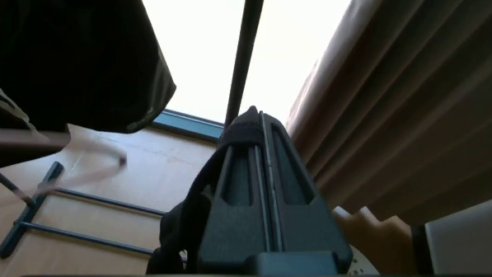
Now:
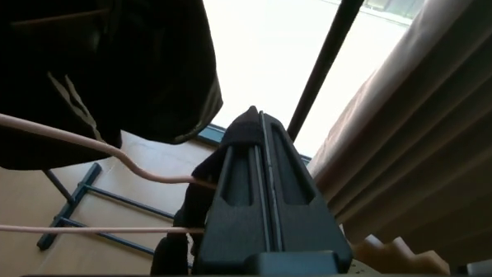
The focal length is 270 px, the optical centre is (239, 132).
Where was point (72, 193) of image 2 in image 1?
[31, 195]
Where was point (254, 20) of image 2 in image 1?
out of view
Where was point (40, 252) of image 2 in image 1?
[1, 260]
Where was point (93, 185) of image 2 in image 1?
[56, 186]
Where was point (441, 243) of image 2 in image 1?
[402, 208]
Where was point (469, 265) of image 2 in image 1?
[426, 224]
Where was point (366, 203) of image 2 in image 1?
[330, 176]
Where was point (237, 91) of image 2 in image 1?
[198, 75]
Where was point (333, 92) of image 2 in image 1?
[293, 70]
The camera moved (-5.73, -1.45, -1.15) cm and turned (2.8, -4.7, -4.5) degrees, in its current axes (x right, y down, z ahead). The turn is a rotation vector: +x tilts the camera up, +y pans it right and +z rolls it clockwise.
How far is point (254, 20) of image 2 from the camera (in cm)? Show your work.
In image 1: out of view, so can't triangulate
Depth ≈ 95.9 cm
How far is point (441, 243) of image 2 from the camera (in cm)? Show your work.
In image 1: (402, 208)
Lens distortion: small
Corrected for the turn = (402, 208) rotated by (-2.8, 4.7, 4.5) degrees = (429, 242)
Parallax in x = 429 - 441 = -12 px
Pixels from centre = 429 - 239 = 190 px
Depth = (focal length × move right - pixels from centre × move ahead) / parallax = (270 × (-5.73) - 190 × (-1.15)) / (-12) = (-1547.1 - (-218.5)) / (-12) = -1328.6 / (-12) = 110.7 cm
